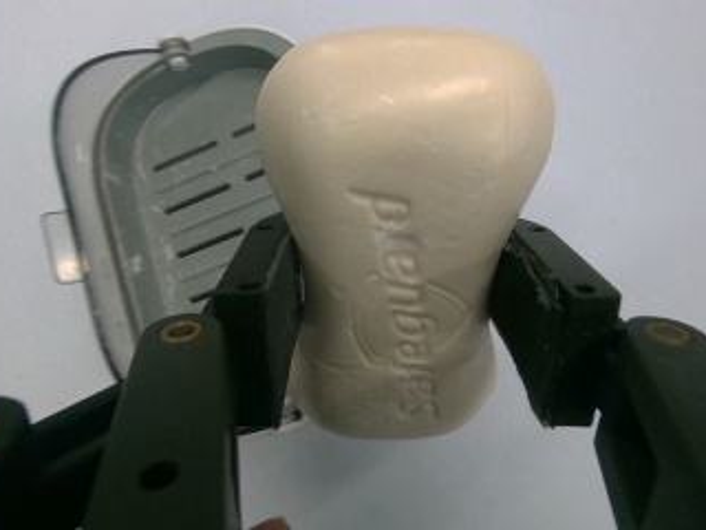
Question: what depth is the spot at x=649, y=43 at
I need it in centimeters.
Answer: 20.8 cm

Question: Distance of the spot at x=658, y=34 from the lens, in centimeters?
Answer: 20.8 cm

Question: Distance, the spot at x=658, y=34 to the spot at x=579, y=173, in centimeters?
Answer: 7.7 cm

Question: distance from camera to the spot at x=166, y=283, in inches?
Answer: 6.5 in

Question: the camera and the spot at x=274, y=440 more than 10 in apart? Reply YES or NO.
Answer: NO

